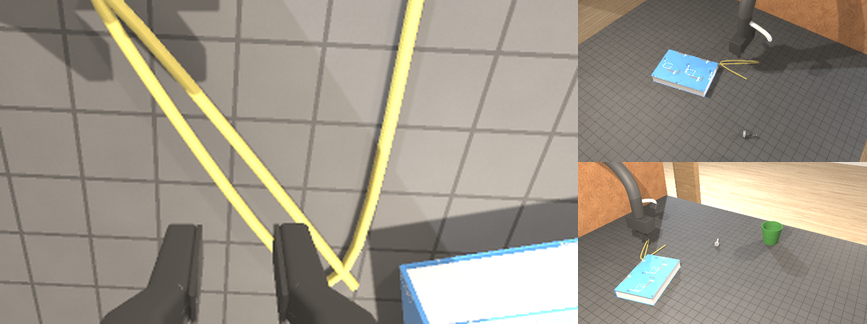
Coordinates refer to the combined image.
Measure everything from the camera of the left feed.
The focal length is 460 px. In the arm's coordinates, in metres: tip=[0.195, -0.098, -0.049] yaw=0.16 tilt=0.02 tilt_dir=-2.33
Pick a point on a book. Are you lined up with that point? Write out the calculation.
Book: pixel (544, 301)
Going straight down, the gripper lands at: (239, 151)
Gap right in the image: about 0.109 m
Gap up in the image: about -0.047 m
Image right, in the arm's axes = (cos(yaw), sin(yaw)) = (cos(0.16), sin(0.16)) = (0.987, 0.159)
Image up, in the arm's axes = (-sin(yaw), cos(yaw)) = (-0.159, 0.987)
Move = gap right * image right + gap up * image up = 0.109 * (0.987, 0.159) + (-0.047) * (-0.159, 0.987) = (0.115, -0.029) m
Target = tip + move = (0.195, -0.098) + (0.115, -0.029) = (0.310, -0.127) m
Length of the move = sqrt(0.115^2 + (-0.029)^2) = 0.119 m
Lined up (within 0.02 m)? 0.119 >= 0.02, so no
